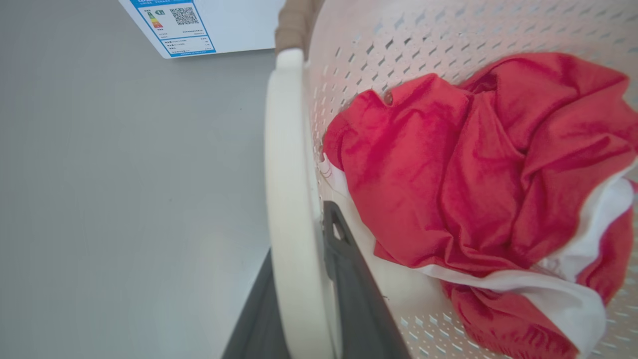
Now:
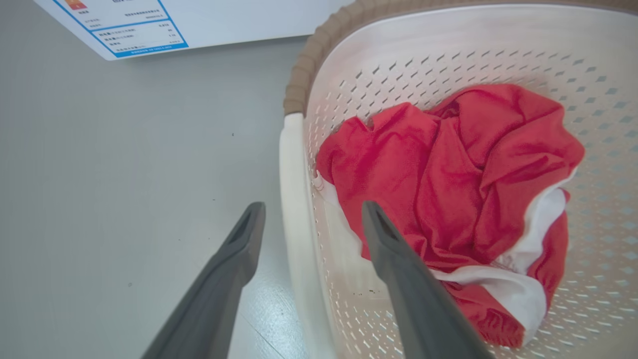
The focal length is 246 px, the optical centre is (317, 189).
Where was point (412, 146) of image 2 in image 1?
[437, 126]
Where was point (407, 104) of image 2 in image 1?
[434, 76]
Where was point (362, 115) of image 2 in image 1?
[378, 88]
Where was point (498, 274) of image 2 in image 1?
[547, 282]
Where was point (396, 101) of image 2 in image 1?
[419, 71]
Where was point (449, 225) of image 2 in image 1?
[481, 221]
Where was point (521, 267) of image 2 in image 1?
[569, 273]
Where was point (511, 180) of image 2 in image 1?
[562, 167]
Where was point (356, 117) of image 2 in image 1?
[371, 91]
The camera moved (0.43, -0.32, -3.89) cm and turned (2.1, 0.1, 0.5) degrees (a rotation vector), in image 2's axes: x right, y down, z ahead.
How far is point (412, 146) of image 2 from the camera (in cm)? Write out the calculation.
In image 1: (437, 126)
Lens distortion: small
Corrected for the turn = (437, 126) rotated by (-2.1, -0.1, -0.5) degrees = (435, 135)
Shift in x = 435 - 412 = 23 px
Pixels from centre = 435 - 317 = 118 px
Depth = (focal length × move right - pixels from centre × move ahead) / shift = (246 × 0.43 - 118 × (-3.89)) / 23 = (105.78 - (-459.02)) / 23 = 564.8 / 23 = 24.6 cm
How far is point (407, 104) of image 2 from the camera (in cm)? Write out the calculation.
In image 1: (434, 76)
Lens distortion: small
Corrected for the turn = (434, 76) rotated by (-2.1, -0.1, -0.5) degrees = (431, 86)
Shift in x = 431 - 407 = 24 px
Pixels from centre = 431 - 317 = 114 px
Depth = (focal length × move right - pixels from centre × move ahead) / shift = (246 × 0.43 - 114 × (-3.89)) / 24 = (105.78 - (-443.46)) / 24 = 549.24 / 24 = 22.9 cm
